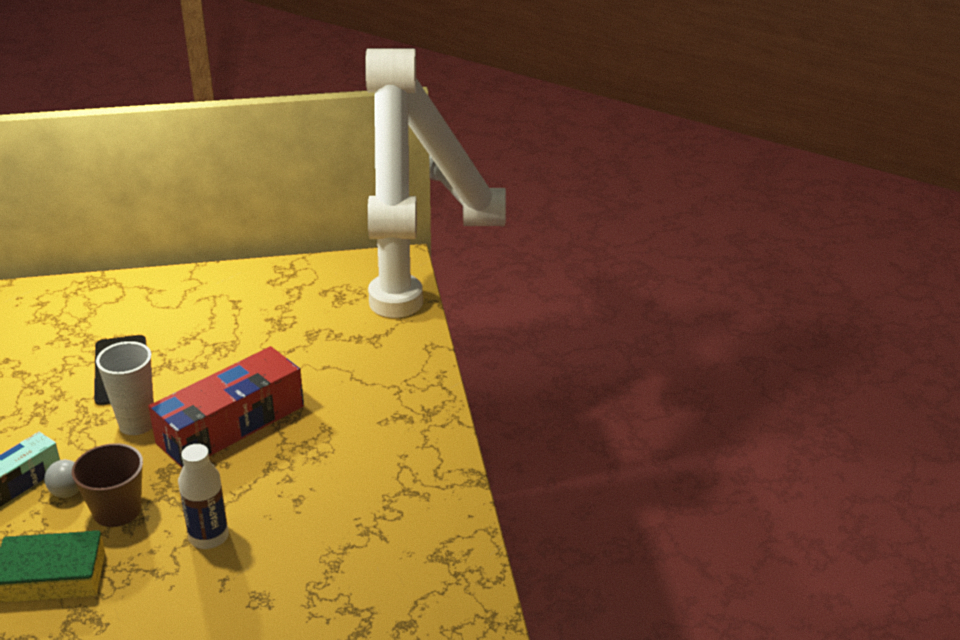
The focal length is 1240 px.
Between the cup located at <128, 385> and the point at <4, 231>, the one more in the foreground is the cup located at <128, 385>.
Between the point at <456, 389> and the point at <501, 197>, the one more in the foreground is the point at <456, 389>.
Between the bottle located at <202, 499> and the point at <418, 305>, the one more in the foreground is the bottle located at <202, 499>.
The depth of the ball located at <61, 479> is 1.56 m.
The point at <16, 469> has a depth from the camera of 1.58 m.
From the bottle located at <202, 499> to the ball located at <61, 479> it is 0.22 m.
